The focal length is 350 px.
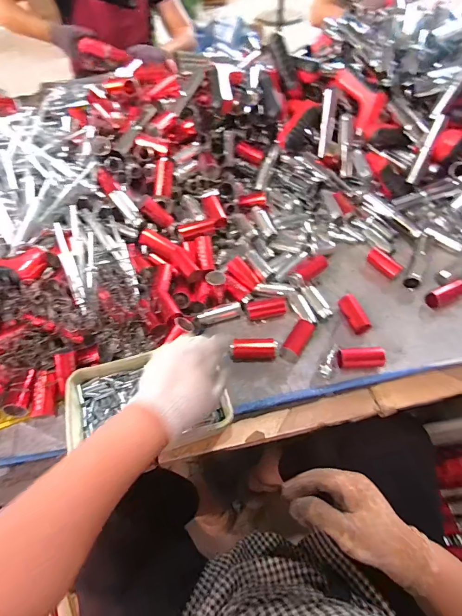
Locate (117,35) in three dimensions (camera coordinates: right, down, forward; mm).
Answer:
(-390, -931, 1207)

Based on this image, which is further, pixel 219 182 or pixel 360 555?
pixel 219 182

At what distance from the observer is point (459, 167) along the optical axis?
67.9 cm

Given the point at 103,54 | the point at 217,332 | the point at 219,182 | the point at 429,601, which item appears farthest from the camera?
the point at 103,54

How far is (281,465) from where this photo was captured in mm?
792

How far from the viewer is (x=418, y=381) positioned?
50.5cm

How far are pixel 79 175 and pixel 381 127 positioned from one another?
0.576 metres

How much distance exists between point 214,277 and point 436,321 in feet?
1.179

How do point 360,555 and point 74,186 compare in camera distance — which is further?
point 74,186

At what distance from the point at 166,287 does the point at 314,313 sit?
241 millimetres

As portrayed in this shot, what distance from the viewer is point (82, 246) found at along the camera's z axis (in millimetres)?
567

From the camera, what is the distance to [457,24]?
76.8cm

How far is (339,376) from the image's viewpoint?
1.680 feet

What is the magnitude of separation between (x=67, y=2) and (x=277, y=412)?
4.809ft

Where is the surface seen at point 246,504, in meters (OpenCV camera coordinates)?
(0.038, 0.499, 0.894)

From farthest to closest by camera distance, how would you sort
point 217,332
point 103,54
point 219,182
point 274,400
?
point 103,54 → point 219,182 → point 217,332 → point 274,400

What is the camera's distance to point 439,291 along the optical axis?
57.7 centimetres

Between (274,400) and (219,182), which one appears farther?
(219,182)

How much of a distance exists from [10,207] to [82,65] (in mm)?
973

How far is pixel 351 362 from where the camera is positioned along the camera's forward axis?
0.497 metres

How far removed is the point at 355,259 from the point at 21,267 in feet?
1.810

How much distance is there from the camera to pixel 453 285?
0.580 m

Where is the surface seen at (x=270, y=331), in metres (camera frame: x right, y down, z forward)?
(0.063, 0.038, 0.567)
